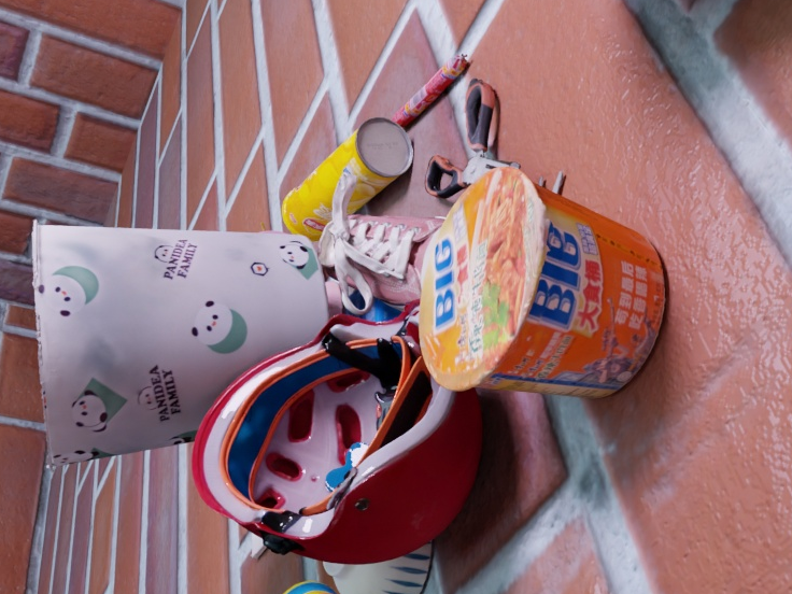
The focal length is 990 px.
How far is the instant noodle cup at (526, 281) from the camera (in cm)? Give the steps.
Opposite edges: (421, 281), (666, 281)
True size parallel to the image plane ~ 16.4 cm
Apparent size = 666 - 421 = 245 px
Distance = focal length * true size / apparent size = 990 * 16.4 / 245 = 66.3 cm
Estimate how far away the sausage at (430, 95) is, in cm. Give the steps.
Opposite edges: (466, 56), (398, 125)
True size parallel to the image plane ~ 10.2 cm
Apparent size = sqrt((466 - 398)**2 + (125 - 56)**2) = 97 px
Distance = focal length * true size / apparent size = 990 * 10.2 / 97 = 104.1 cm
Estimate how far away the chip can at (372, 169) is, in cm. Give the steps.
Opposite edges: (293, 233), (404, 129)
True size parallel to the image plane ~ 17.5 cm
Apparent size = sqrt((404 - 293)**2 + (233 - 129)**2) = 152 px
Distance = focal length * true size / apparent size = 990 * 17.5 / 152 = 114.0 cm
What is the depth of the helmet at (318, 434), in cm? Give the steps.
Opposite edges: (191, 445), (481, 445)
True size parallel to the image plane ~ 23.4 cm
Apparent size = 481 - 191 = 290 px
Distance = focal length * true size / apparent size = 990 * 23.4 / 290 = 79.9 cm
